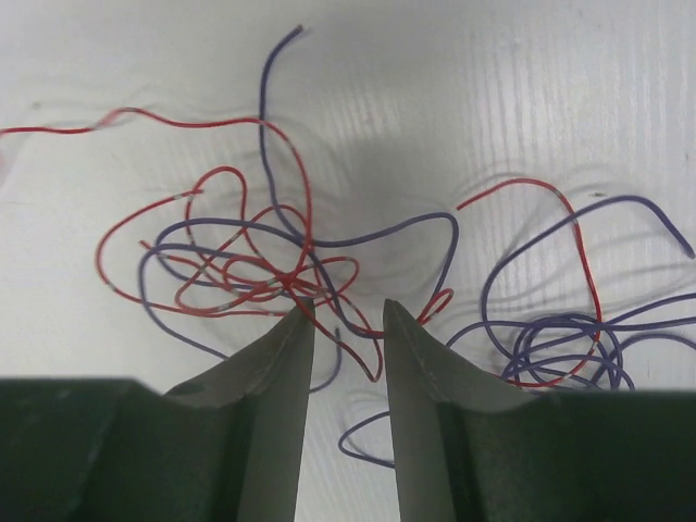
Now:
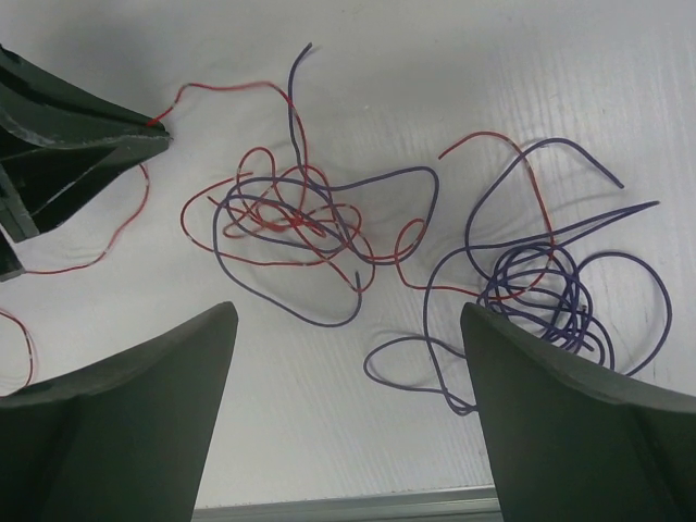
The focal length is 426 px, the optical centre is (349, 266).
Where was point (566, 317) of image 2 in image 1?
hidden
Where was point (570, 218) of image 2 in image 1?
[621, 291]
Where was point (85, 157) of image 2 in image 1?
out of view
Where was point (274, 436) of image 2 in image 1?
hidden
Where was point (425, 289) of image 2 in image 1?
hidden
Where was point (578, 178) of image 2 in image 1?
[639, 244]
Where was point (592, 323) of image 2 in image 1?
hidden
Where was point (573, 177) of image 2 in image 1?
[633, 242]
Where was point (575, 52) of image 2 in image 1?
[664, 73]
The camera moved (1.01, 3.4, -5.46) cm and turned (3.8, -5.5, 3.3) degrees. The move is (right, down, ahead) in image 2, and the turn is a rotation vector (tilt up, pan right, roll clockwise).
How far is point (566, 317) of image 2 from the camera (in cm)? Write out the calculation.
In image 1: hidden, so can't triangulate
Estimated depth: about 21.0 cm
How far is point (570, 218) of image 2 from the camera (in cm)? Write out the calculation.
In image 1: (621, 291)
Lens distortion: small
Corrected for the turn = (621, 291) rotated by (-3.8, 5.5, -3.3) degrees = (686, 304)
Disparity in x = 686 - 570 = 116 px
Pixels from centre = 686 - 349 = 337 px
Depth = (focal length * move right - pixels from centre * move ahead) / disparity = (426 * 1.01 - 337 * (-5.46)) / 116 = (430.26 - (-1840.02)) / 116 = 2270.28 / 116 = 19.6 cm
